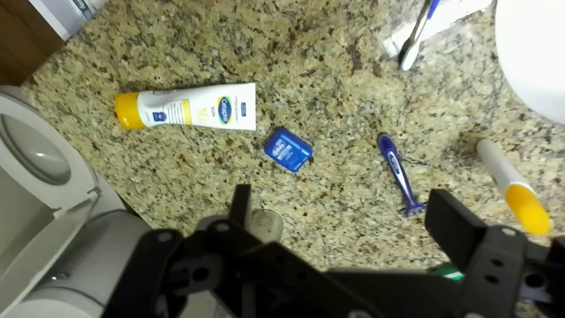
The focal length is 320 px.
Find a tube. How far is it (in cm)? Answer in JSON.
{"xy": [198, 108], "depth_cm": 37.5}
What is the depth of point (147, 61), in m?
0.388
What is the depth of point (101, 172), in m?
0.501
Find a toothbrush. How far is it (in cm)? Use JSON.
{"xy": [426, 19], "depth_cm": 30.8}
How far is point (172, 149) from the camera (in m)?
0.452
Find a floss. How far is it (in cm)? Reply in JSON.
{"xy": [288, 150], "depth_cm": 39.8}
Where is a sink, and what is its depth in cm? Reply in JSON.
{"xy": [534, 53], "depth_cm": 31.1}
